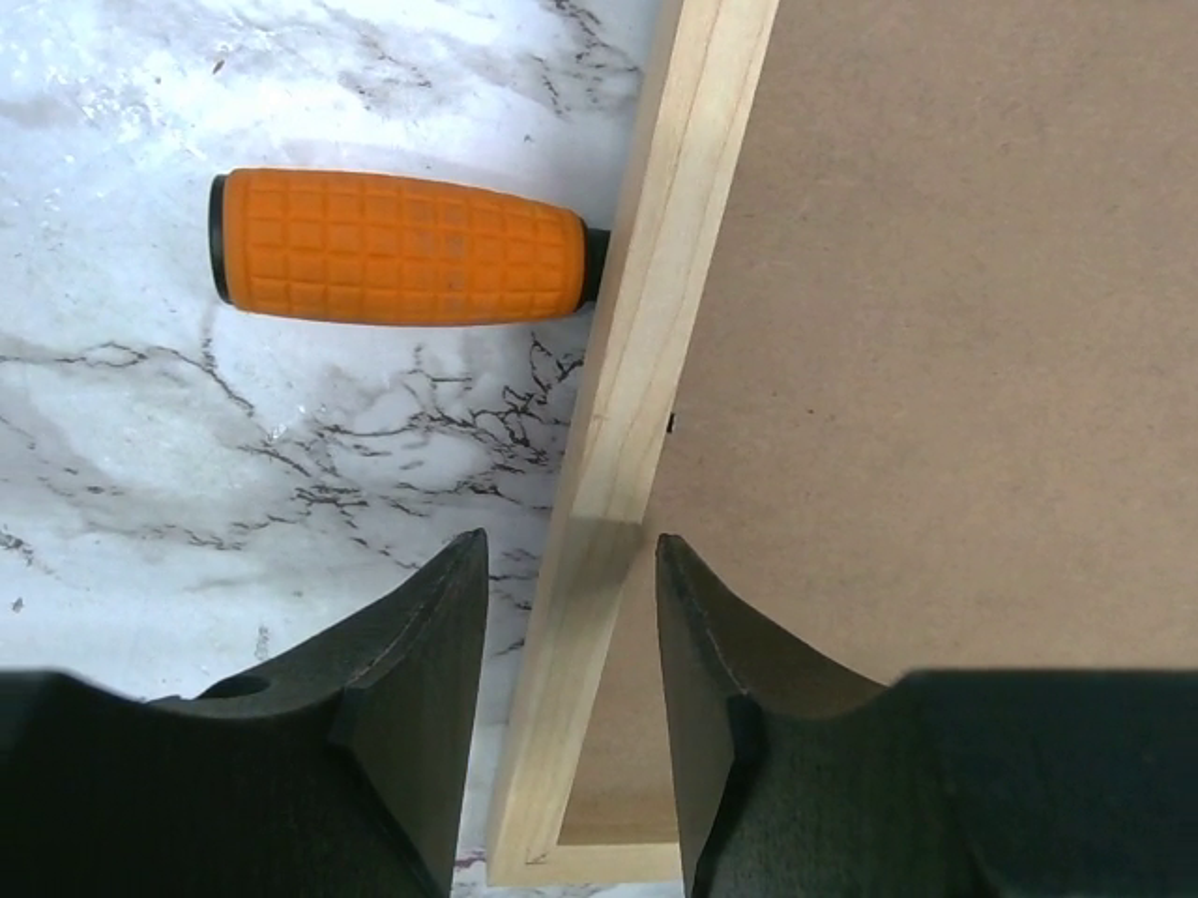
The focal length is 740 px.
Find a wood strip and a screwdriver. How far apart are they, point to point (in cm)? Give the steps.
Wood strip: pixel (708, 51), depth ~ 11.6 cm
Screwdriver: pixel (350, 247), depth ~ 12.2 cm
Difference across the image ~ 6.6 cm
Depth difference = 12.2 - 11.6 = 0.6 cm
Straight-line distance = sqrt(difference across the image**2 + depth difference**2) = sqrt(6.6**2 + 0.6**2) = 6.6 cm
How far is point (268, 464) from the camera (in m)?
0.156
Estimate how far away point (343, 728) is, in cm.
6.8
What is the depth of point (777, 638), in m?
0.092
